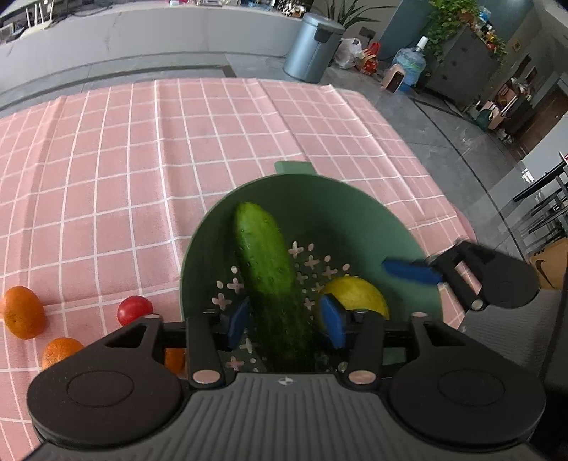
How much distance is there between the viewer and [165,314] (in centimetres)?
19.2

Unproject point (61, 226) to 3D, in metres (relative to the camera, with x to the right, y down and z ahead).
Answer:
(-0.219, -0.010, 0.190)

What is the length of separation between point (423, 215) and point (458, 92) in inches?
118.38

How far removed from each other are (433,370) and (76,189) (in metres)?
0.317

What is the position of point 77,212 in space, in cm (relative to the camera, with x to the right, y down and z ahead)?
(-20.7, -2.4, 20.4)

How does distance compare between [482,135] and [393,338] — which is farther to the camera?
[482,135]

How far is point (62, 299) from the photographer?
6.37 inches

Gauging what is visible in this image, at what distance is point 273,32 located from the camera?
49.36 inches

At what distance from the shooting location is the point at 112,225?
21.2 centimetres

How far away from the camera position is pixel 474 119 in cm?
262.6

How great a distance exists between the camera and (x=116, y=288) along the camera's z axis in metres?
0.187

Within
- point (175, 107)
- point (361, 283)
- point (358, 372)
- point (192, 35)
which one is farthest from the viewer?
point (192, 35)

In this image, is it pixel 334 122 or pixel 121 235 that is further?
pixel 334 122

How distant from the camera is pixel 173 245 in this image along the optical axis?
223 mm

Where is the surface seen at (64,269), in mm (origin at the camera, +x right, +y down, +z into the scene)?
(-198, 29, 174)

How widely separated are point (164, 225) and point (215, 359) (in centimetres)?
19.3

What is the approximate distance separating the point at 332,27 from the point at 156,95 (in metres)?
1.209

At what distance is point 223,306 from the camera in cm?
20.9

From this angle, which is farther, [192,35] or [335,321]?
[192,35]

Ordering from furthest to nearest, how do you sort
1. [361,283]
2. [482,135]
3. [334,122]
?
[482,135] > [334,122] > [361,283]

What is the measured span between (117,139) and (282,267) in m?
0.260

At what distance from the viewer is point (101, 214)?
0.212 m

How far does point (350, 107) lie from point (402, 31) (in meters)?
2.190
